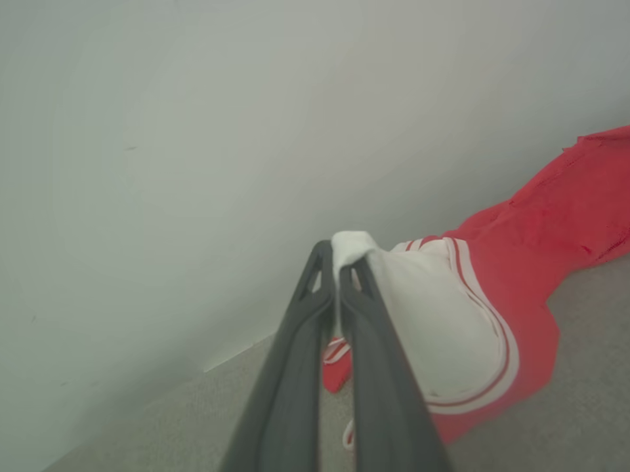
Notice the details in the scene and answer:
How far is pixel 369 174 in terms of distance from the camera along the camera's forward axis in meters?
0.40

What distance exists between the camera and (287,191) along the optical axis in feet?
1.30

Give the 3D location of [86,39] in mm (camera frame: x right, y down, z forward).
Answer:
(-196, -170, 284)

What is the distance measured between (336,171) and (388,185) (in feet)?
0.25

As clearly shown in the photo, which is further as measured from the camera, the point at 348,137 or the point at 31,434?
the point at 31,434

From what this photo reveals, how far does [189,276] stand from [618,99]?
26.34 inches

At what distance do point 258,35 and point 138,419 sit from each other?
376 millimetres

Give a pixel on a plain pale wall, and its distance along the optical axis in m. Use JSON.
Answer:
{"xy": [130, 130], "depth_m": 0.331}

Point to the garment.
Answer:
[622,197]

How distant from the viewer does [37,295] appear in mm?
420

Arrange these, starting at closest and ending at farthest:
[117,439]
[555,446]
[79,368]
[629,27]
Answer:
[555,446] → [117,439] → [629,27] → [79,368]

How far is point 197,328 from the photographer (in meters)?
0.50

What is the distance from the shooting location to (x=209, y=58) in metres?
0.31

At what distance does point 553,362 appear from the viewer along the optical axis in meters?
0.20

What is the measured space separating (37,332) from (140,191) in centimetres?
25.6

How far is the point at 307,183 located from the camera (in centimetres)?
39.6

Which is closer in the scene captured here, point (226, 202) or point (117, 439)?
point (117, 439)

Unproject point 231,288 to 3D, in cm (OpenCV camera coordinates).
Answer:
(-11.3, 7.2, 46.5)

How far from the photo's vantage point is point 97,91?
307 mm
